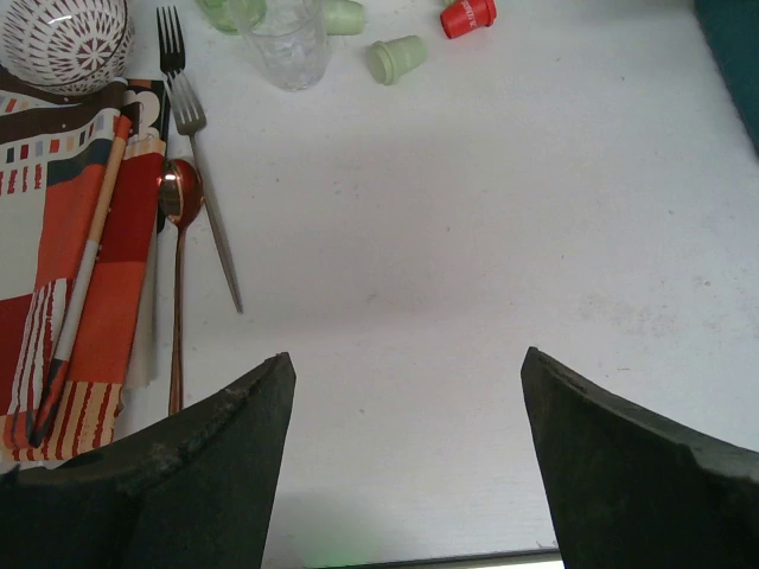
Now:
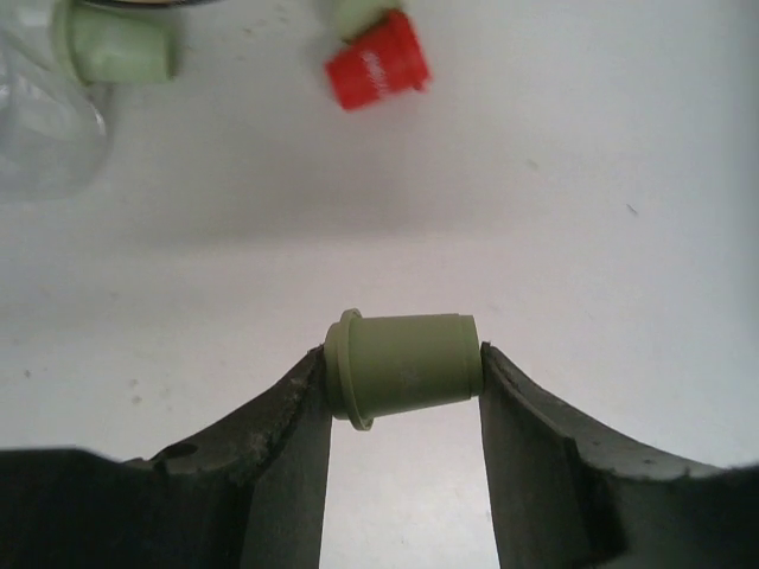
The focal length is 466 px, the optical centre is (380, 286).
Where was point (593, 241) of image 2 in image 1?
[600, 96]
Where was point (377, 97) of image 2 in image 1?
[468, 27]
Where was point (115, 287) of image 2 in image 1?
[328, 134]
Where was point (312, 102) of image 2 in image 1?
[432, 39]
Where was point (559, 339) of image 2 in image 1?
[589, 149]
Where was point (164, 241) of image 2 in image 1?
[355, 109]
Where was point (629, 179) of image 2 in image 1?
[616, 63]
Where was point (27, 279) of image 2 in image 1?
[281, 132]
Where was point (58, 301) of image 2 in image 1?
[297, 143]
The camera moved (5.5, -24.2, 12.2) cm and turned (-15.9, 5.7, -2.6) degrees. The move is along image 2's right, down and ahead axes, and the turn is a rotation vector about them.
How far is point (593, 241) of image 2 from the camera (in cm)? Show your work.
In image 1: (600, 96)
Lens distortion: small
Corrected for the turn = (600, 96) rotated by (15.9, -5.7, 2.6) degrees = (589, -54)
Shift in y = -54 - 241 = -295 px
Pixels from centre = -54 - 286 = -340 px
Depth = (focal length * move down - pixels from centre * move ahead) / shift = (466 * (-24.2) - (-340) * 12.2) / (-295) = (-11277.2 - (-4148)) / (-295) = -7129.2 / (-295) = 24.2 cm
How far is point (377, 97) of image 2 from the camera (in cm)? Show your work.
In image 1: (468, 27)
Lens distortion: small
Corrected for the turn = (468, 27) rotated by (15.9, -5.7, 2.6) degrees = (452, -168)
Shift in y = -168 - 97 = -265 px
Pixels from centre = -168 - 286 = -454 px
Depth = (focal length * move down - pixels from centre * move ahead) / shift = (466 * (-24.2) - (-454) * 12.2) / (-265) = (-11277.2 - (-5538.8)) / (-265) = -5738.4 / (-265) = 21.7 cm
